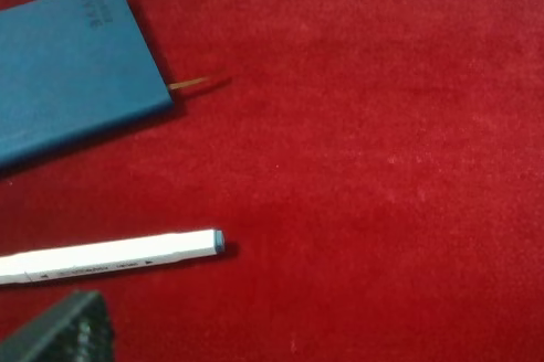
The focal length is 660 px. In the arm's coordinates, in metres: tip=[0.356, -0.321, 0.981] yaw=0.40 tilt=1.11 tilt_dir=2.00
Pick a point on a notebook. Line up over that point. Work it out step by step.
Notebook: at (73, 72)
Where the gripper would land: below the picture
Error right in the picture: about -0.216 m
Error up in the picture: about 0.332 m
Picture right, in the arm's axes = (cos(yaw), sin(yaw)) = (cos(0.40), sin(0.40)) = (0.921, 0.389)
Picture up, in the arm's axes = (-sin(yaw), cos(yaw)) = (-0.389, 0.921)
Move = error right * picture right + error up * picture up = -0.216 * (0.921, 0.389) + 0.332 * (-0.389, 0.921) = (-0.328, 0.222) m
Goal = tip + move = (0.356, -0.321) + (-0.328, 0.222) = (0.028, -0.099) m
Length of the move = sqrt((-0.328)^2 + 0.222^2) = 0.396 m
Lined up to begin with (within 0.02 m)? 0.396 >= 0.02, so no
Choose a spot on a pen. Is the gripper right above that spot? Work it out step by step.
Pen: at (56, 263)
Where the gripper would land: below the picture
Error right in the picture: about -0.186 m
Error up in the picture: about 0.167 m
Picture right, in the arm's axes = (cos(yaw), sin(yaw)) = (cos(0.40), sin(0.40)) = (0.921, 0.389)
Picture up, in the arm's axes = (-sin(yaw), cos(yaw)) = (-0.389, 0.921)
Move = error right * picture right + error up * picture up = -0.186 * (0.921, 0.389) + 0.167 * (-0.389, 0.921) = (-0.236, 0.081) m
Goal = tip + move = (0.356, -0.321) + (-0.236, 0.081) = (0.120, -0.240) m
Length of the move = sqrt((-0.236)^2 + 0.081^2) = 0.250 m
Lined up (within 0.02 m)? 0.250 >= 0.02, so no
